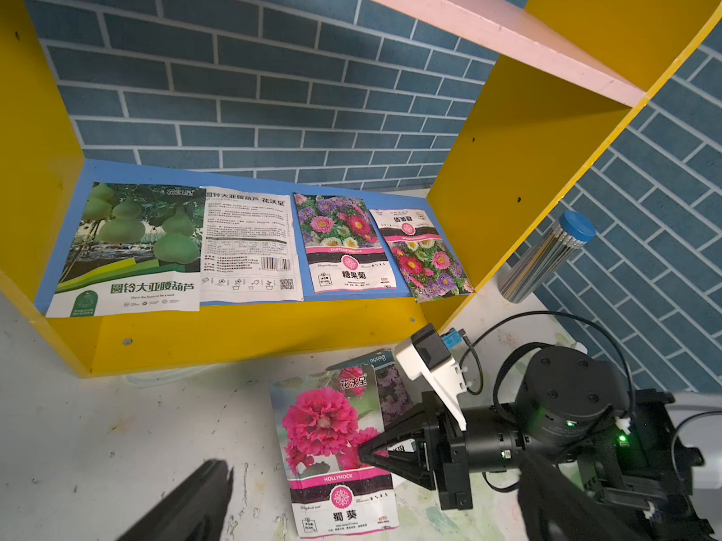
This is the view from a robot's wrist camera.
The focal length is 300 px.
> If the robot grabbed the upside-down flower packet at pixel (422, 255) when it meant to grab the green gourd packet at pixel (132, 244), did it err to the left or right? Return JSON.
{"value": "right"}
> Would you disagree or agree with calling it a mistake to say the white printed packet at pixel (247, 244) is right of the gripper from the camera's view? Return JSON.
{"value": "agree"}
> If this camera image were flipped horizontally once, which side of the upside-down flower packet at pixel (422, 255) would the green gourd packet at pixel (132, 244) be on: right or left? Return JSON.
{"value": "right"}
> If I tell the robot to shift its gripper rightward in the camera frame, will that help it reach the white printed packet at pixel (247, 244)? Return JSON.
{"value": "no"}
